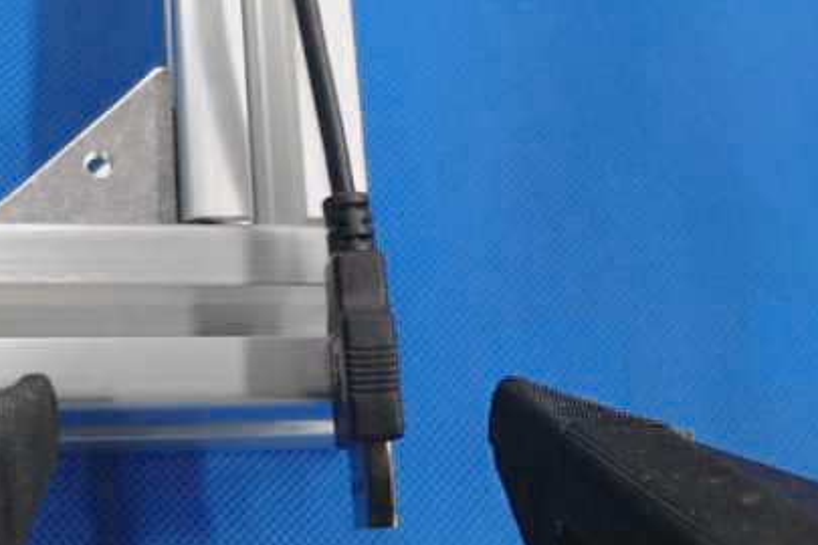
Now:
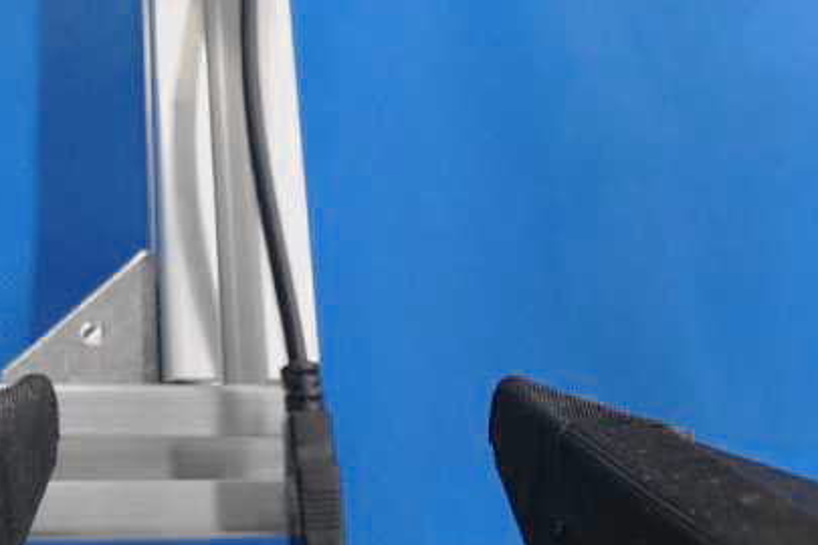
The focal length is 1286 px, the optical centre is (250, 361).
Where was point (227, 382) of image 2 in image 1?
[258, 220]
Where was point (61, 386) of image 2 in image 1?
[61, 226]
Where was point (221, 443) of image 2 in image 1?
[251, 293]
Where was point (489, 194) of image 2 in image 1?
[566, 5]
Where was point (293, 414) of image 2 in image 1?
[338, 256]
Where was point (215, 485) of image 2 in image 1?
[244, 343]
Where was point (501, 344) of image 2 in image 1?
[580, 180]
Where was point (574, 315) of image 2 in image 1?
[665, 147]
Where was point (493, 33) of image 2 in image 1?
out of view
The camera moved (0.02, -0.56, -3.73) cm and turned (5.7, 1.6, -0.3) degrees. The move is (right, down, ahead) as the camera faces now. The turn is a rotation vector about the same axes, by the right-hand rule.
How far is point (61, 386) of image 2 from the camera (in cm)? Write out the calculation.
In image 1: (61, 226)
Lens distortion: small
Corrected for the turn = (61, 226) rotated by (-5.7, -1.6, 0.3) degrees = (26, 353)
Disparity in x = 26 - 61 = -35 px
Pixels from centre = 26 - 250 = -224 px
Depth = (focal length * move right - pixels from centre * move ahead) / disparity = (1286 * 0.02 - (-224) * (-3.73)) / (-35) = (25.72 - 835.52) / (-35) = -809.8 / (-35) = 23.1 cm
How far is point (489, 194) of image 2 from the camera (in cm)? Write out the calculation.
In image 1: (566, 5)
Lens distortion: small
Corrected for the turn = (566, 5) rotated by (-5.7, -1.6, 0.3) degrees = (523, 143)
Disparity in y = 143 - 194 = -51 px
Pixels from centre = 143 - 361 = -218 px
Depth = (focal length * move down - pixels from centre * move ahead) / disparity = (1286 * (-0.56) - (-218) * (-3.73)) / (-51) = (-720.16 - 813.14) / (-51) = -1533.3 / (-51) = 30.1 cm
